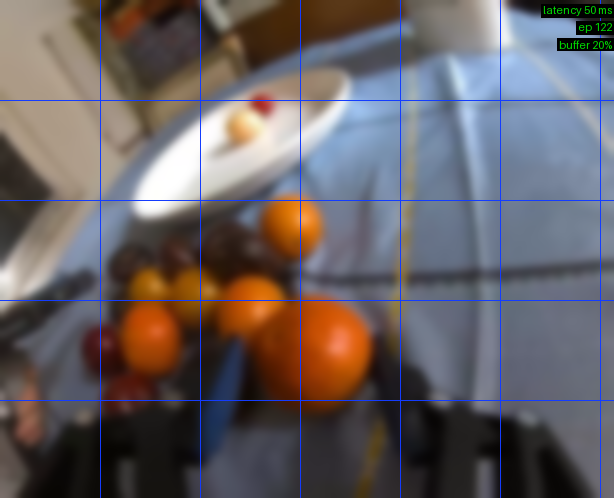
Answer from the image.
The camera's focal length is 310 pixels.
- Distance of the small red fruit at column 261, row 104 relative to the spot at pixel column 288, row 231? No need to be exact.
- 249 millimeters
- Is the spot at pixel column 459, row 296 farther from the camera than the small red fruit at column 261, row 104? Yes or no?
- no
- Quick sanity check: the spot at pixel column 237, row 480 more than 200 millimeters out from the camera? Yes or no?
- no
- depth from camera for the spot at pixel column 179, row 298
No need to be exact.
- 161 millimeters
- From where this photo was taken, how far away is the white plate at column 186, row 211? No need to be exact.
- 217 millimeters
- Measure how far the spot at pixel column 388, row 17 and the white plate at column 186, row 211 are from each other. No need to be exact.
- 1106 millimeters
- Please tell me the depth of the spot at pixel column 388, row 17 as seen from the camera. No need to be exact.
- 860 millimeters
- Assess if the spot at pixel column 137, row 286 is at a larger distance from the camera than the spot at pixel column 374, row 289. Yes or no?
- yes
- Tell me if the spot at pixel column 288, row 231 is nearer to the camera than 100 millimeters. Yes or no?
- no
